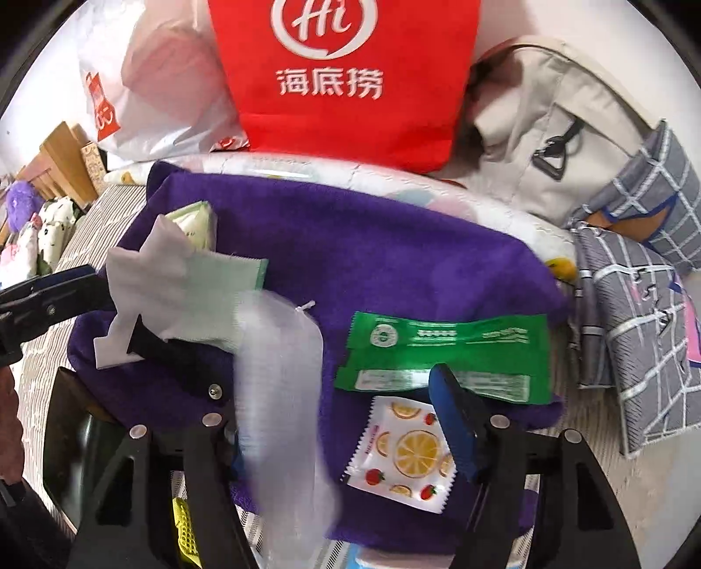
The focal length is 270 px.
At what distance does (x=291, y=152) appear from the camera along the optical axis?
252mm

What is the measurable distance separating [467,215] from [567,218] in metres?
0.12

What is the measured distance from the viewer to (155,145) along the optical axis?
20.9 centimetres

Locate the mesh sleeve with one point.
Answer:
(279,350)

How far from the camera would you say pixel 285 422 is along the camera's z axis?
0.08m

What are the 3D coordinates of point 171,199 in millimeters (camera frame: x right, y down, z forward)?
(-176, -93, 199)

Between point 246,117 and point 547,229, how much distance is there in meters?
0.31

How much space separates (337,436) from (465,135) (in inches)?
11.34

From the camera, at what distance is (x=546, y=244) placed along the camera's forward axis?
170 mm

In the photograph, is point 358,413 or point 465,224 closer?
point 358,413

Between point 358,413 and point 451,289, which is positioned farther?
point 451,289

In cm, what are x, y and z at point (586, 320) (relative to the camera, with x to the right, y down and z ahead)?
(16.9, 1.7, 14.4)

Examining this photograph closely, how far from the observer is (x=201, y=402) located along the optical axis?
14.8 cm

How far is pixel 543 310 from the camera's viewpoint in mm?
150

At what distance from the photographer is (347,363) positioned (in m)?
0.16

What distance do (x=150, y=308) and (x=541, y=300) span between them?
10.82 inches

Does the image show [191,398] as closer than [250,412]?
No

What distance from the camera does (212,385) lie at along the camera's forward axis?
0.496 ft
